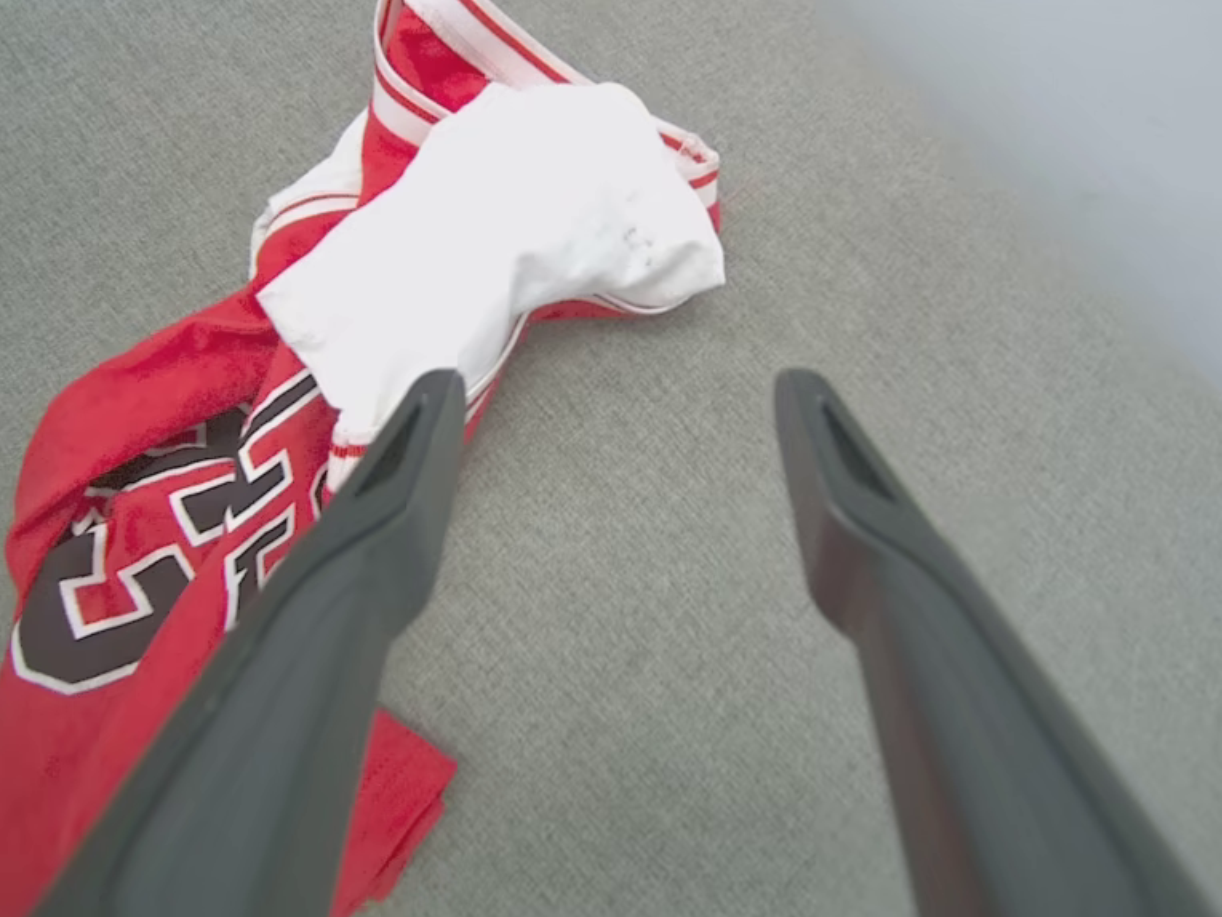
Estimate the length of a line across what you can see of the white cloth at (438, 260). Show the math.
Physical size ~ 13.3 cm
Opposite edges: (280, 334), (668, 155)
Size in the image = sqrt((668 - 280)**2 + (334 - 155)**2) = 427 px
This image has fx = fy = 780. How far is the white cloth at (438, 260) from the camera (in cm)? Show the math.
Distance = focal length * physical size / size in the image = 780 * 13.3 / 427 = 24.3 cm
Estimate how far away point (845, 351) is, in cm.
31.9
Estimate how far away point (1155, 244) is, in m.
0.53
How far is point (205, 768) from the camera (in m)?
0.06
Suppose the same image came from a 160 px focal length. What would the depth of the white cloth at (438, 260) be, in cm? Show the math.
Distance = focal length * physical size / size in the image = 160 * 13.3 / 427 = 5.0 cm
